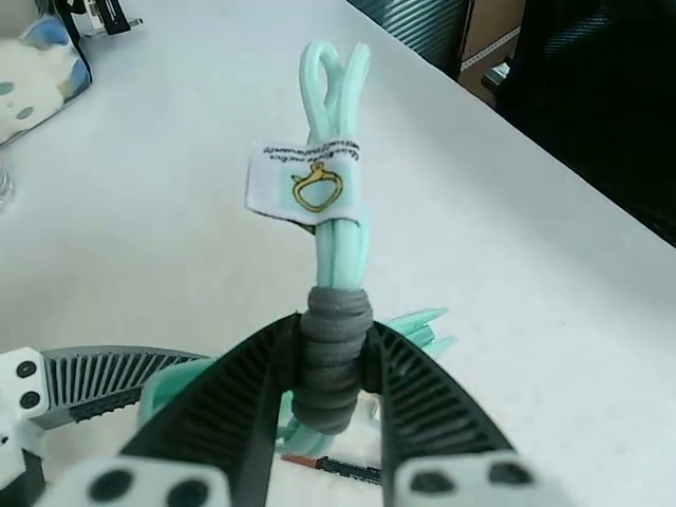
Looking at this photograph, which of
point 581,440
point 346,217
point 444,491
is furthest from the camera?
point 581,440

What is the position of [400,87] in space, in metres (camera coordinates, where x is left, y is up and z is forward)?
(-0.072, 0.166, 0.498)

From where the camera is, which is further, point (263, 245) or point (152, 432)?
point (263, 245)

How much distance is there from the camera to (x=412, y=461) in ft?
0.271

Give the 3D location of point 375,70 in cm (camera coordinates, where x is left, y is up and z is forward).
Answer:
(-4.6, 18.6, 50.5)

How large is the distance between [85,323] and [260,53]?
1.020 feet

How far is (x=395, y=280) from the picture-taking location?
41.1cm

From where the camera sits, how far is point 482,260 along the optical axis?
1.393 ft

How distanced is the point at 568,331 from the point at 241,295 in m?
0.274

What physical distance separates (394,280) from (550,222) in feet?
0.528

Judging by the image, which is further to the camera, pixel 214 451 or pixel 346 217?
pixel 346 217

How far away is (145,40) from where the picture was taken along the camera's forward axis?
49.0 centimetres

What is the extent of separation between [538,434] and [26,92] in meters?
0.475

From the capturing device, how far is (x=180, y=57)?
48.6 centimetres

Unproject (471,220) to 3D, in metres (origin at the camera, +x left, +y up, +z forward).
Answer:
(-0.129, 0.025, 0.442)

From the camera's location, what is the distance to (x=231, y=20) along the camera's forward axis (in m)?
0.513

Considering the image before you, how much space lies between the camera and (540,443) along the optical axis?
14.22 inches

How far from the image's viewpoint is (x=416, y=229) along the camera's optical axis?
0.434m

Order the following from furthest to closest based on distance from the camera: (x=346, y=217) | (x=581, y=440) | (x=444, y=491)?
(x=581, y=440) > (x=346, y=217) > (x=444, y=491)

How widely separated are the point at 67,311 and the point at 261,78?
0.280 metres

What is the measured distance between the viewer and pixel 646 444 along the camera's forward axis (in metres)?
0.366

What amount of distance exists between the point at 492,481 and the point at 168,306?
1.126 feet

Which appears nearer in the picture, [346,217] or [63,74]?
[346,217]
